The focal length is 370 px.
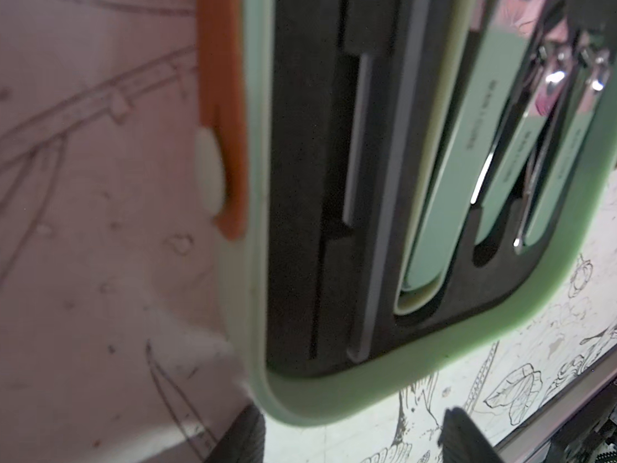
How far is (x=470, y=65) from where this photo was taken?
62 millimetres

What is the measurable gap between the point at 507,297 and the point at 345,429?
2.56 inches

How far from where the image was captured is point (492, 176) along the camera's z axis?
0.08 meters

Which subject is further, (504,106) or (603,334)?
(603,334)

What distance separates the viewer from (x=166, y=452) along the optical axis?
9.2 centimetres

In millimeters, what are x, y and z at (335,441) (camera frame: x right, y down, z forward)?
(9, 63, 121)

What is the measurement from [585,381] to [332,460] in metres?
0.23

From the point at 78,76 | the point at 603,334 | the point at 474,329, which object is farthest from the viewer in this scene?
the point at 603,334

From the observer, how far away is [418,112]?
2.45 inches

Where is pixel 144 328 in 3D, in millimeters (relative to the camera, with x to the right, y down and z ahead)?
(-30, 17, 76)

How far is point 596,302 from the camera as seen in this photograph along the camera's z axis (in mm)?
193

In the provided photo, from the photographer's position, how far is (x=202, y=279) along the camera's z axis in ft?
0.25

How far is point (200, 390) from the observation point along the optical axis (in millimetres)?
88

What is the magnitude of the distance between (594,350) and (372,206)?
0.26 meters

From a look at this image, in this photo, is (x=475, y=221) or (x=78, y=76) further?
(x=475, y=221)

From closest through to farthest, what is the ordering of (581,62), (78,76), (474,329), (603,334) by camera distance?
(78,76) < (581,62) < (474,329) < (603,334)

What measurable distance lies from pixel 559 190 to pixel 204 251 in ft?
0.31

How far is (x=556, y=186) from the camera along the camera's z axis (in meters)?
0.10

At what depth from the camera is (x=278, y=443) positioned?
108 mm

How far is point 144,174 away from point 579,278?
189 millimetres

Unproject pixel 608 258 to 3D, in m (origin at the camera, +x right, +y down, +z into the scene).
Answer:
(0.156, 0.013, 0.175)

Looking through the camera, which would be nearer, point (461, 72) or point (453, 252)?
point (461, 72)

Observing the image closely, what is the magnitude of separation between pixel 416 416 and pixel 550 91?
0.12 metres
